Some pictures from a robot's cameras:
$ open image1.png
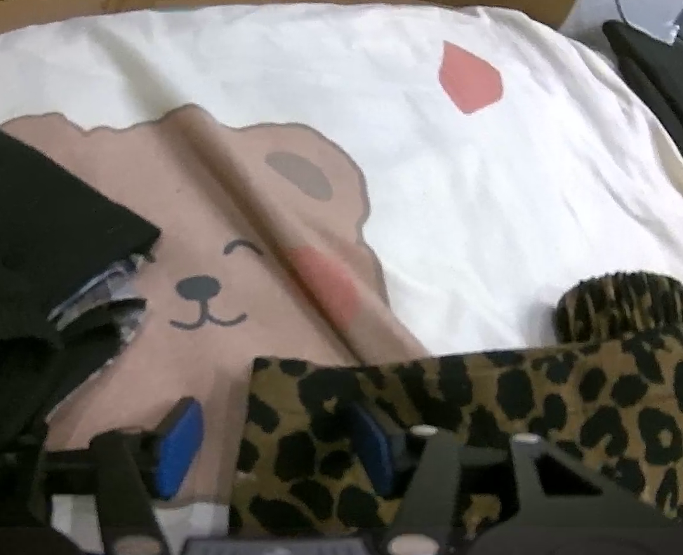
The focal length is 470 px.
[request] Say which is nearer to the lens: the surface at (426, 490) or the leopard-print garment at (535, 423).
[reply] The surface at (426, 490)
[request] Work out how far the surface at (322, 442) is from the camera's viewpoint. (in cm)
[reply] 14.4 cm
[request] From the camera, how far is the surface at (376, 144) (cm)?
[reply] 24.1 cm
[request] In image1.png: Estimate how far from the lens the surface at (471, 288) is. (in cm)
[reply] 21.0 cm
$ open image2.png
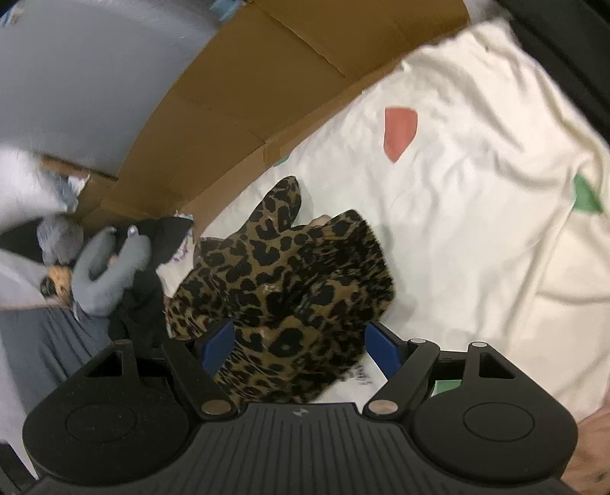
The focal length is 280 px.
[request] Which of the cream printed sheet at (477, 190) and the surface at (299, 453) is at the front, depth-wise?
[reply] The surface at (299, 453)
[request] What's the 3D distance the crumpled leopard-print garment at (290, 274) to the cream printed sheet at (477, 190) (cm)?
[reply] 21.1 cm
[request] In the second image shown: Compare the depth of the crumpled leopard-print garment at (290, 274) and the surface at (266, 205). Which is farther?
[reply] The surface at (266, 205)
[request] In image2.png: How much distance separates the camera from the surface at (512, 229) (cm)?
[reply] 22.2 cm
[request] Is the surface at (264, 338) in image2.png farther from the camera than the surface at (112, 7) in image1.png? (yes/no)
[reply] No
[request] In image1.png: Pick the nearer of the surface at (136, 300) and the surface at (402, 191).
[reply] The surface at (136, 300)
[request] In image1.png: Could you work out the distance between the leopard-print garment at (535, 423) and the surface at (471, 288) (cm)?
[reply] 7.6 cm
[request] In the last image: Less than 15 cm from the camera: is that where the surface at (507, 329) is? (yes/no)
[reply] No
